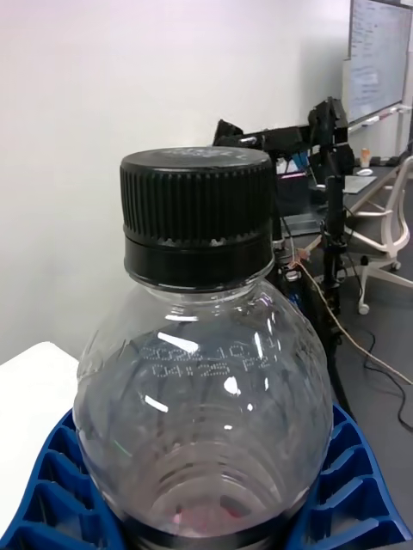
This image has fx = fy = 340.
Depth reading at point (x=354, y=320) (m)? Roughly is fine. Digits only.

2.1

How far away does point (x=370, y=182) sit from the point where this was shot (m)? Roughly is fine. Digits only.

2.1

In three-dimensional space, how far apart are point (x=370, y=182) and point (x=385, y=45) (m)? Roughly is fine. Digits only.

1.9

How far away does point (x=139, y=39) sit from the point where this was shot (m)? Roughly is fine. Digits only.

1.5

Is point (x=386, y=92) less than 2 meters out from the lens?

No

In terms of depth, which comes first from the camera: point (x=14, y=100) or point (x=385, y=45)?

point (x=14, y=100)

